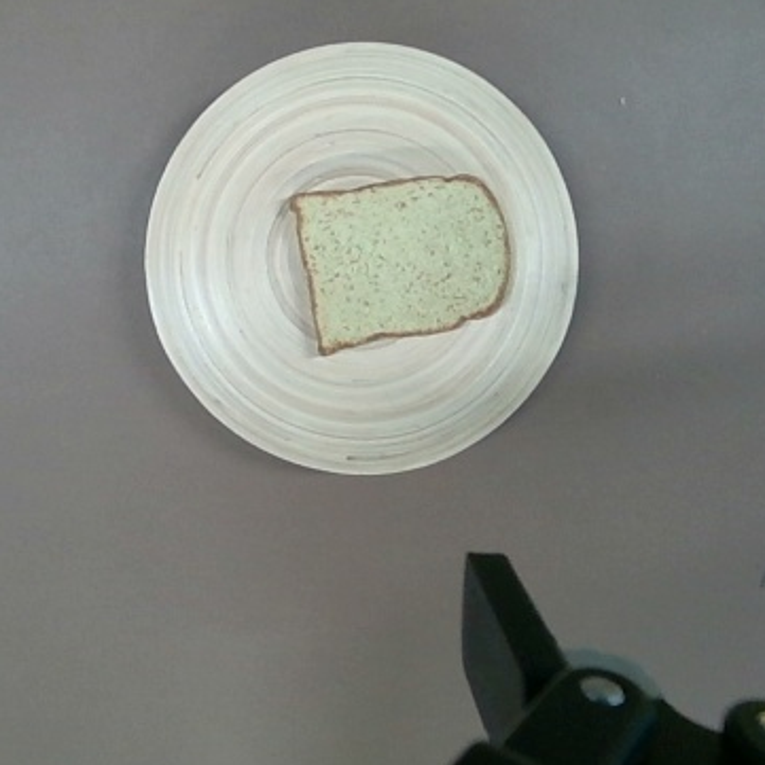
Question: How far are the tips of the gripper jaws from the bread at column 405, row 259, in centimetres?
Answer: 43.8 cm

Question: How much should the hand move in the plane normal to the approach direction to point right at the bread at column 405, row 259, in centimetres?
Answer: right by 10.3 cm; up by 4.8 cm

